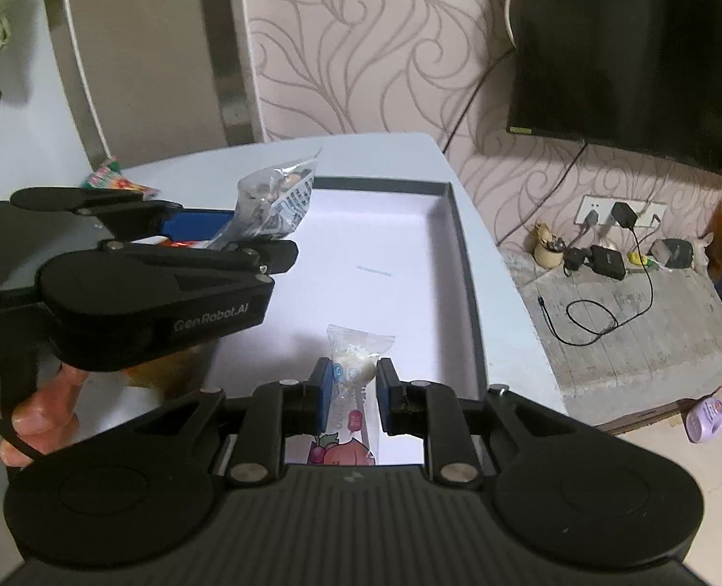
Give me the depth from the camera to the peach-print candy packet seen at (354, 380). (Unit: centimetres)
Depth: 13.2cm.
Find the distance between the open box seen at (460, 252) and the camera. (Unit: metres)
Estimated at 0.285m.
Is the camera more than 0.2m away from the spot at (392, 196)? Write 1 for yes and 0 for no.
1
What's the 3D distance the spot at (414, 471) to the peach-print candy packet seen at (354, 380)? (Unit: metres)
approx 0.075m
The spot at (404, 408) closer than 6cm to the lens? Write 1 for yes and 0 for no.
0
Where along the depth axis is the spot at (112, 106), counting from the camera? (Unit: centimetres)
49.9cm from the camera.
